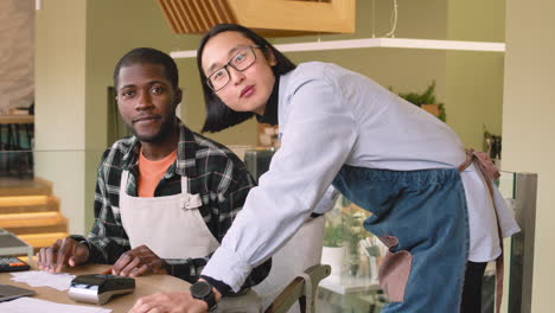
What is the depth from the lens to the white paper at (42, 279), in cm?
207.2
